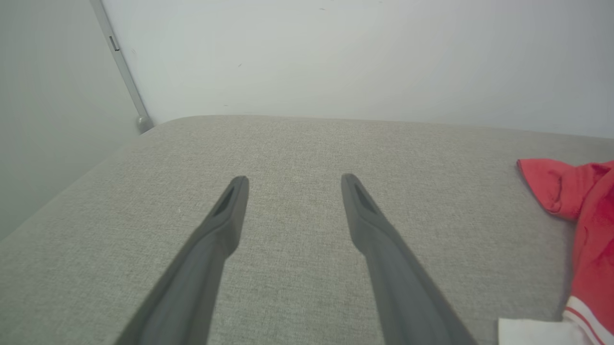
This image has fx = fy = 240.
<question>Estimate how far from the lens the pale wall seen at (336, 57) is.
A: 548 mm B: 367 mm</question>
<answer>A</answer>
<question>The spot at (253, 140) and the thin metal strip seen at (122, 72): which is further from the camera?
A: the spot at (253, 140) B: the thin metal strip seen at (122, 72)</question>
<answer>B</answer>
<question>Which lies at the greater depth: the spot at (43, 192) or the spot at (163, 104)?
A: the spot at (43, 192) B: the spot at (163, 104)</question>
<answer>B</answer>
